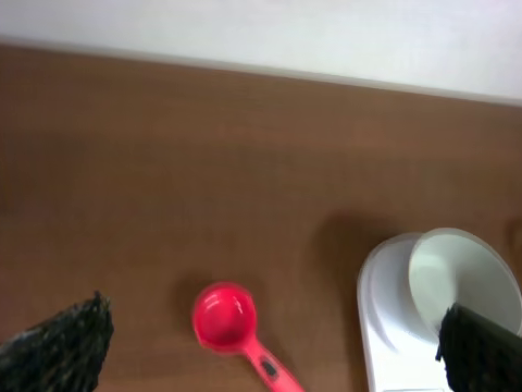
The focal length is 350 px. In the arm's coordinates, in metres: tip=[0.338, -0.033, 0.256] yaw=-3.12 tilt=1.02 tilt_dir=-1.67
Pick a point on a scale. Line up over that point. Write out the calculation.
Scale: at (401, 344)
Where the gripper would land: (218, 385)
Offset right in the picture ≈ 0.171 m
Offset up in the picture ≈ 0.037 m
Picture right, in the arm's axes = (cos(yaw), sin(yaw)) = (cos(-3.12), sin(-3.12)) = (-1.000, -0.022)
Picture up, in the arm's axes = (-sin(yaw), cos(yaw)) = (0.022, -1.000)
Move = offset right × picture right + offset up × picture up = 0.171 × (-1.000, -0.022) + 0.037 × (0.022, -1.000) = (-0.170, -0.041) m
Target = tip + move = (0.338, -0.033) + (-0.170, -0.041) = (0.168, -0.074) m
Length of the move = √((-0.170)² + (-0.041)²) = 0.175 m
Lined up before moving (within 0.02 m)? 0.175 ≥ 0.02, so no
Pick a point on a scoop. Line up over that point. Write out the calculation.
Scoop: at (224, 315)
Where the gripper would land: (218, 385)
Offset right in the picture ≈ -0.001 m
Offset up in the picture ≈ 0.062 m
Picture right, in the arm's axes = (cos(yaw), sin(yaw)) = (cos(-3.12), sin(-3.12)) = (-1.000, -0.022)
Picture up, in the arm's axes = (-sin(yaw), cos(yaw)) = (0.022, -1.000)
Move = offset right × picture right + offset up × picture up = -0.001 × (-1.000, -0.022) + 0.062 × (0.022, -1.000) = (0.002, -0.062) m
Target = tip + move = (0.338, -0.033) + (0.002, -0.062) = (0.340, -0.095) m
Length of the move = √(0.002² + (-0.062)²) = 0.062 m
Lined up before moving (within 0.02 m)? 0.062 ≥ 0.02, so no
